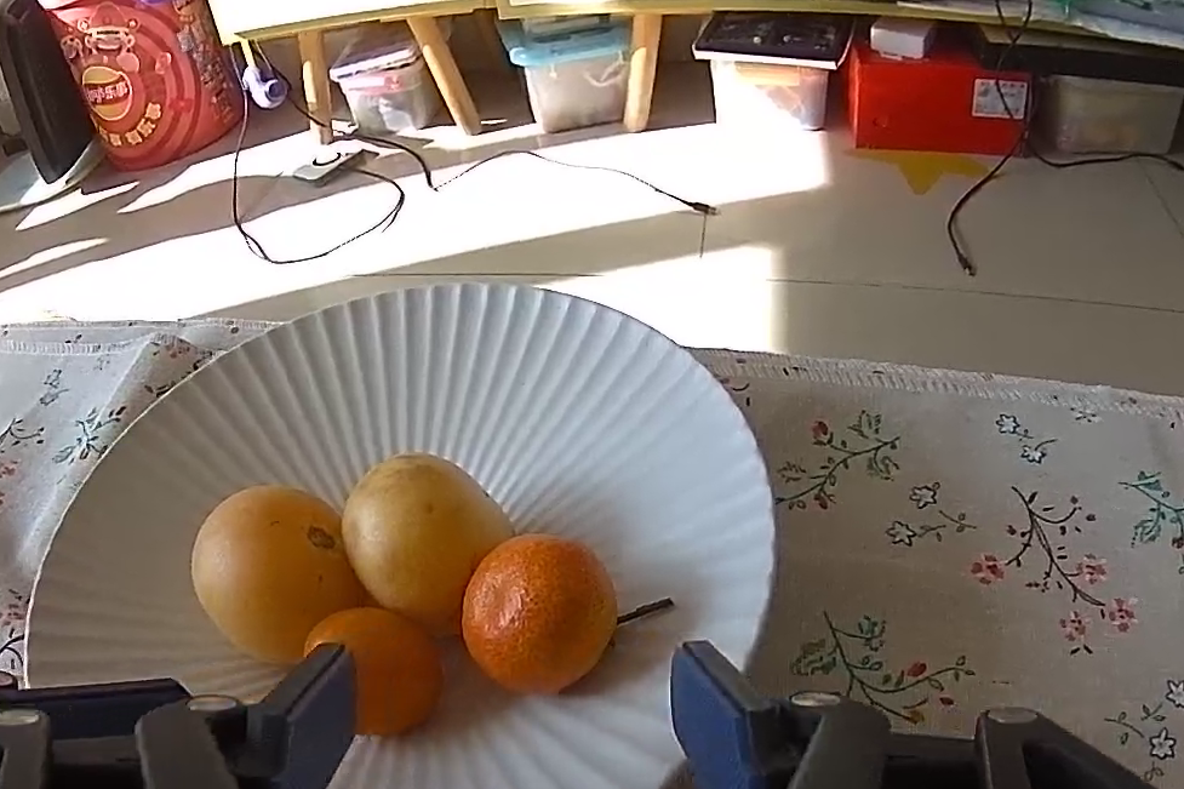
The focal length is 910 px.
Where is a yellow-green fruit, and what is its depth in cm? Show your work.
Location: (422, 524)
Edges: (380, 605), (457, 466)
Size in pixels = √((457 − 380)² + (605 − 466)²) = 159 px
Physical size ≈ 4.0 cm
Depth = focal length × physical size ÷ size in pixels = 910 × 4.0 ÷ 159 = 22.9 cm
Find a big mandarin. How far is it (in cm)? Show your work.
Location: (536, 622)
Edges: (539, 535), (539, 692)
Size in pixels = 692 − 535 = 157 px
Physical size ≈ 3.6 cm
Depth = focal length × physical size ÷ size in pixels = 910 × 3.6 ÷ 157 = 20.9 cm
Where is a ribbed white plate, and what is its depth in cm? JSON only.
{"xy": [583, 419], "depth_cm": 26.7}
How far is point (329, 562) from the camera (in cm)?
22.7
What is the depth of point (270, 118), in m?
1.287
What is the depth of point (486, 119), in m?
1.155
